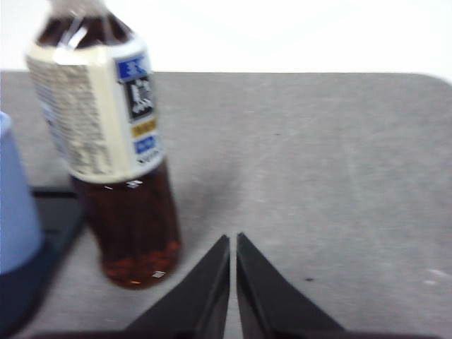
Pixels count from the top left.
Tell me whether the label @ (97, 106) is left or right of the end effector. left
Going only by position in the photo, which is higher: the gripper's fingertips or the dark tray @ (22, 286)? the gripper's fingertips
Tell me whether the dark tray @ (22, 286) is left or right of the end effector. left
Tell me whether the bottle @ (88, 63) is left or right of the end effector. left
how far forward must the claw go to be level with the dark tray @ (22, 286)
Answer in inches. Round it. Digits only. 3
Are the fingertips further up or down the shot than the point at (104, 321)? up
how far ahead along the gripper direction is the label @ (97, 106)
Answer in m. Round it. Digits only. 0.06
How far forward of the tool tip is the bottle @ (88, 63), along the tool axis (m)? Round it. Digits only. 0.06
